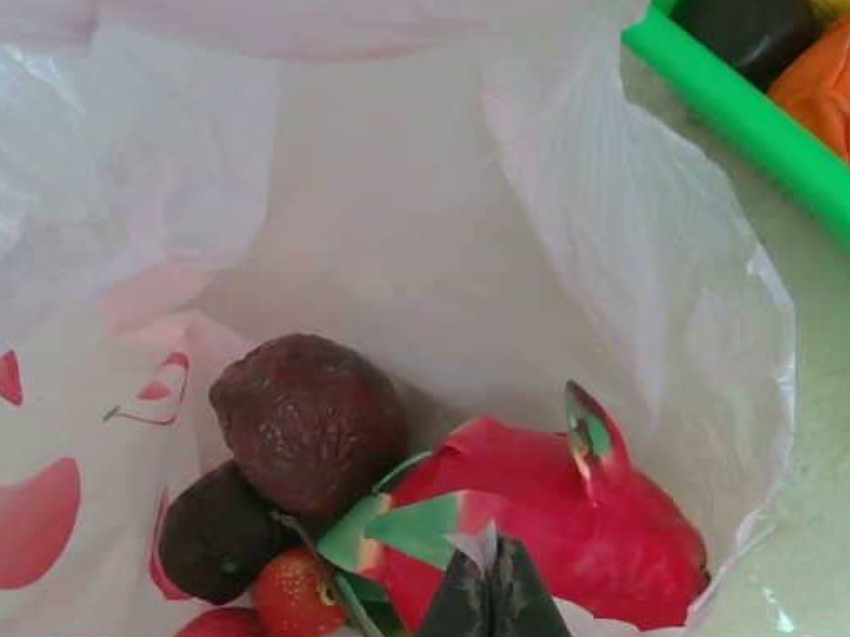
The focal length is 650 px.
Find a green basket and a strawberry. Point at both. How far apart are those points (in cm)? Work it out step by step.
Green basket: at (820, 185), depth ≈ 20.0 cm
Strawberry: at (299, 596), depth ≈ 25.6 cm
Gap in the image plane ≈ 23.1 cm
Depth gap = 25.6 − 20.0 = 5.6 cm
Total distance = √(gap in the image plane² + depth gap²) = √(23.1² + 5.6²) = 23.8 cm
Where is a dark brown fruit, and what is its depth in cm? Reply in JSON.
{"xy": [307, 421], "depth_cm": 25.4}
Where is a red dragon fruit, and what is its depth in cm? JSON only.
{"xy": [595, 527], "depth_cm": 20.0}
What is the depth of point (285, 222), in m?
0.342
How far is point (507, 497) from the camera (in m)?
0.204
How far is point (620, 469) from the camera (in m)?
0.211
